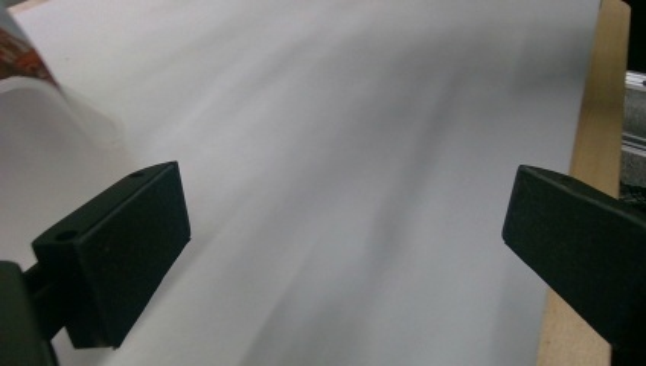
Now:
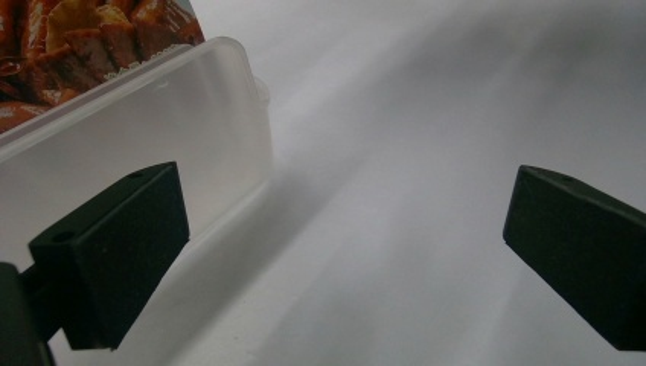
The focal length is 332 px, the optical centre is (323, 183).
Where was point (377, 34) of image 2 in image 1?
[275, 54]
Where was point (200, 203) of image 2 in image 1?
hidden
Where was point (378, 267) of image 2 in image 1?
[263, 312]
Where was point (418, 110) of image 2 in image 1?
[312, 133]
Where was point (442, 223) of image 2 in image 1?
[331, 254]
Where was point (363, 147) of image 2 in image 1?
[254, 177]
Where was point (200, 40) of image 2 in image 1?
[44, 72]
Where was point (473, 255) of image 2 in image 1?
[360, 286]
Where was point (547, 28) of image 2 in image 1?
[436, 44]
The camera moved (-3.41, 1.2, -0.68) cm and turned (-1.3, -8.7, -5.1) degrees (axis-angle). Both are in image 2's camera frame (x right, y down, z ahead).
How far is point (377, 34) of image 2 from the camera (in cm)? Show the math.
Same point in image 1: (275, 54)
Lens distortion: small
With the camera's turn undone = (275, 54) rotated by (1.3, 8.7, 5.1) degrees = (337, 45)
Parallax in x = 337 - 377 = -40 px
Pixels from centre = 337 - 323 = 14 px
Depth = (focal length · move right - pixels from centre · move ahead) / parallax = (332 · (-3.41) - 14 · (-0.68)) / (-40) = (-1132.12 - (-9.52)) / (-40) = -1122.6 / (-40) = 28.1 cm
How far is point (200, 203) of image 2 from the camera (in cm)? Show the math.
Same point in image 1: hidden, so can't triangulate
Depth by eye ≈ 15.3 cm
